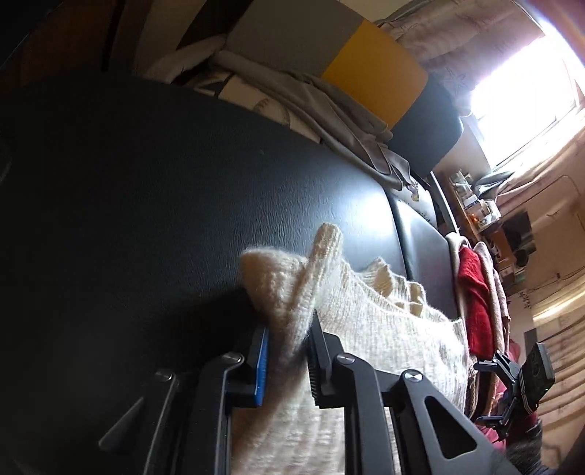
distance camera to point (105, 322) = 12.0 centimetres.
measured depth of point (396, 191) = 73.3 centimetres.
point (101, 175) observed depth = 15.5 centimetres.
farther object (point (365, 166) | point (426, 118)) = Point (426, 118).
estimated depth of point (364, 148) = 64.6 centimetres.
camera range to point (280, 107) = 53.3 centimetres.
